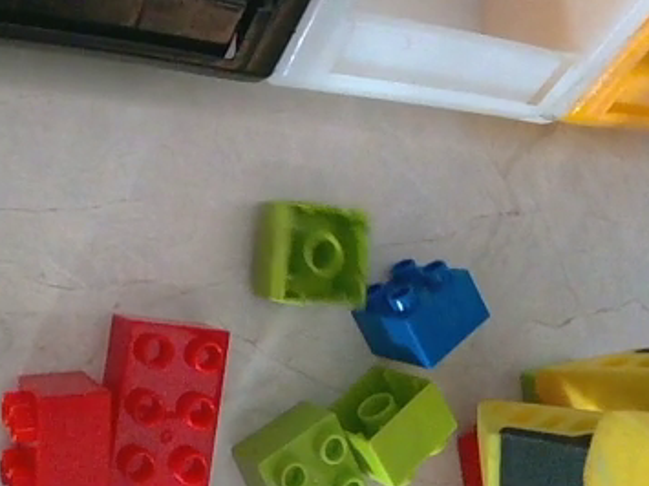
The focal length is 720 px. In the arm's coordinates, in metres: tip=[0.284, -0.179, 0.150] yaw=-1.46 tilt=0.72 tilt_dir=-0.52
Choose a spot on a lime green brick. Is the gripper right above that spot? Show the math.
Lime green brick: pixel (298, 466)
Where the gripper would land: (19, 346)
Error right in the image ≈ 0.079 m
Error up in the image ≈ -0.038 m
Image right, in the arm's axes = (cos(yaw), sin(yaw)) = (cos(-1.46), sin(-1.46)) = (0.111, -0.994)
Image up, in the arm's axes = (-sin(yaw), cos(yaw)) = (0.994, 0.111)
Move = error right * image right + error up * image up = 0.079 * (0.111, -0.994) + (-0.038) * (0.994, 0.111) = (-0.029, -0.083) m
Target = tip + move = (0.284, -0.179) + (-0.029, -0.083) = (0.255, -0.262) m
Distance to move = sqrt((-0.029)^2 + (-0.083)^2) = 0.088 m
Lined up (within 0.02 m)? 0.088 >= 0.02, so no
